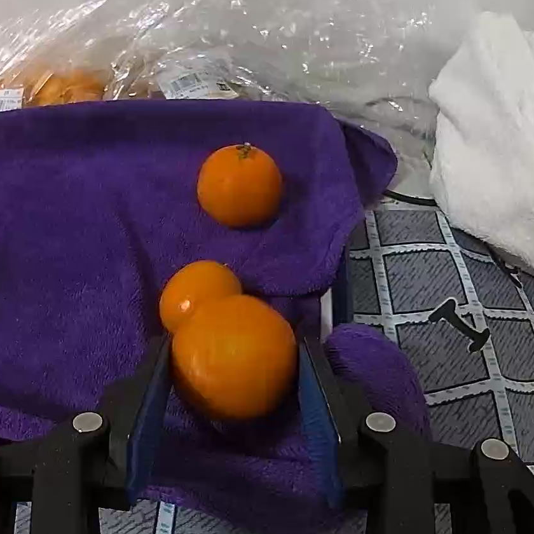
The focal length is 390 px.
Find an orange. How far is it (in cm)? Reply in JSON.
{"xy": [234, 353], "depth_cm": 10.2}
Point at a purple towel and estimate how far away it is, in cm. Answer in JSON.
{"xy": [19, 299], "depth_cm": 17.3}
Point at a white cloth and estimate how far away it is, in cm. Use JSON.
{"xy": [517, 172], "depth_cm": 15.2}
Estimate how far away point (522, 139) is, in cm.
15.1
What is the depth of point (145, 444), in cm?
7.4
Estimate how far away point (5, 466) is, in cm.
6.0
